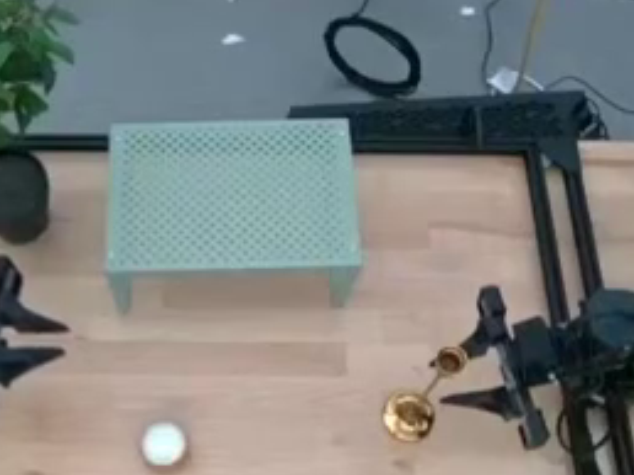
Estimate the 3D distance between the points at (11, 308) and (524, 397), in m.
0.564
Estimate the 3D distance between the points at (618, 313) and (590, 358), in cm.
8.2
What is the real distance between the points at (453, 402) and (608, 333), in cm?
17.8
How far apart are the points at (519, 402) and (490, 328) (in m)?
0.085
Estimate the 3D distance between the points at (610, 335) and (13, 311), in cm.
61.2
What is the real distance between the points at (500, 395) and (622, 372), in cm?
17.2
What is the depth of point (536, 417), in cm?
81.4
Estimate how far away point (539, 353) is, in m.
0.794
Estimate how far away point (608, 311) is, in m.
0.778
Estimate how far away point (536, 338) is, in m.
0.799
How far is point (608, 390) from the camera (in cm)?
91.2
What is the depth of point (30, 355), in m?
0.828
